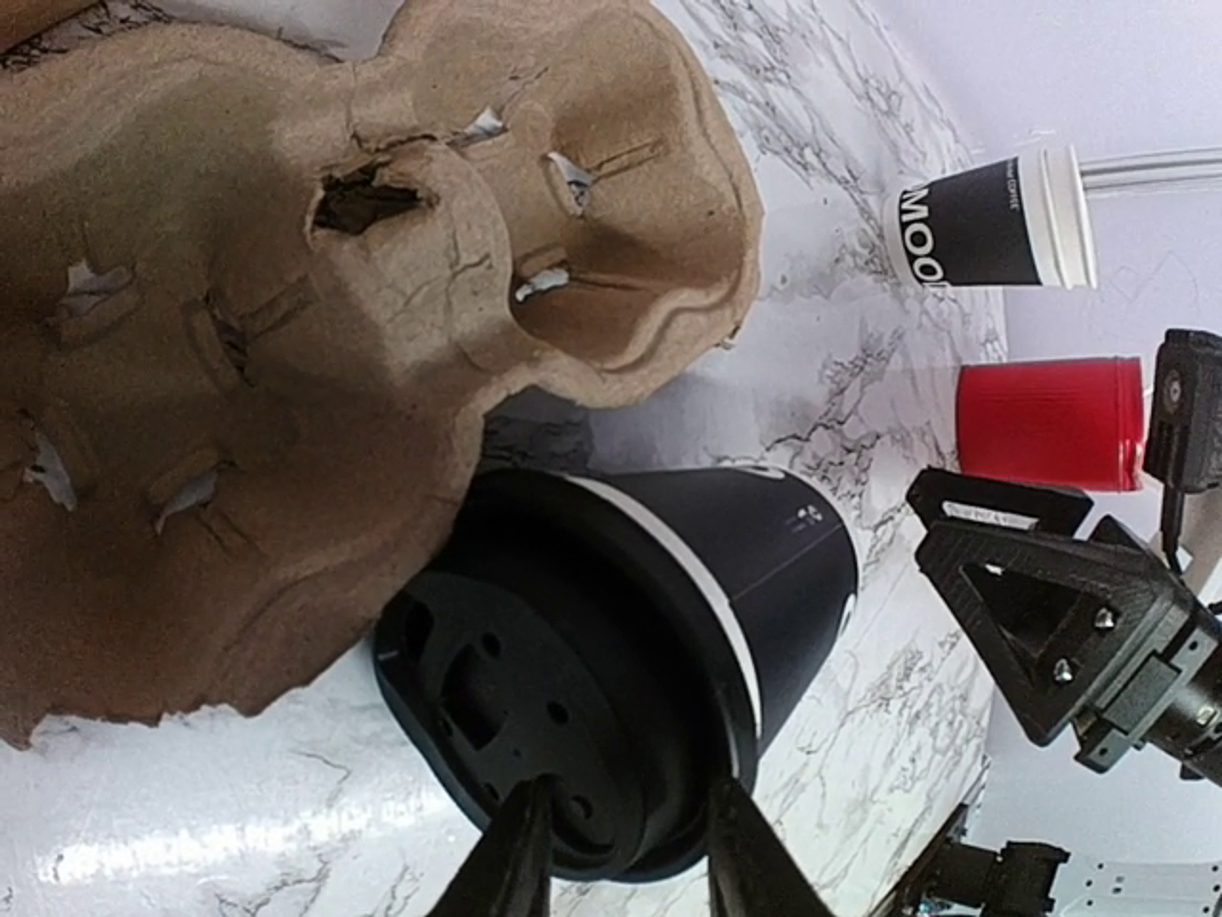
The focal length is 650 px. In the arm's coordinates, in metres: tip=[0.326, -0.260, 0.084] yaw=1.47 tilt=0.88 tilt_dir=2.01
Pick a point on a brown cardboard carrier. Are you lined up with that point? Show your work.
Brown cardboard carrier: at (302, 239)
Spot straight below the gripper: (595, 790)
Gap right in the image ≈ -0.035 m
Gap up in the image ≈ 0.093 m
Image right, in the arm's axes = (cos(yaw), sin(yaw)) = (cos(1.47), sin(1.47)) = (0.101, 0.995)
Image up, in the arm's axes = (-sin(yaw), cos(yaw)) = (-0.995, 0.101)
Move = gap right × image right + gap up × image up = -0.035 × (0.101, 0.995) + 0.093 × (-0.995, 0.101) = (-0.096, -0.025) m
Target = tip + move = (0.326, -0.260) + (-0.096, -0.025) = (0.230, -0.285) m
Length of the move = √((-0.096)² + (-0.025)²) = 0.099 m
Lined up (within 0.02 m)? 0.099 ≥ 0.02, so no
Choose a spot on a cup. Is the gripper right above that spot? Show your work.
Cup: at (1003, 224)
Spot straight below the gripper: (595, 790)
Gap right in the image ≈ 0.301 m
Gap up in the image ≈ 0.183 m
Image right, in the arm's axes = (cos(yaw), sin(yaw)) = (cos(1.47), sin(1.47)) = (0.101, 0.995)
Image up, in the arm's axes = (-sin(yaw), cos(yaw)) = (-0.995, 0.101)
Move = gap right × image right + gap up × image up = 0.301 × (0.101, 0.995) + 0.183 × (-0.995, 0.101) = (-0.152, 0.318) m
Target = tip + move = (0.326, -0.260) + (-0.152, 0.318) = (0.174, 0.058) m
Length of the move = √((-0.152)² + 0.318²) = 0.352 m
Lined up (within 0.02 m)? 0.352 ≥ 0.02, so no
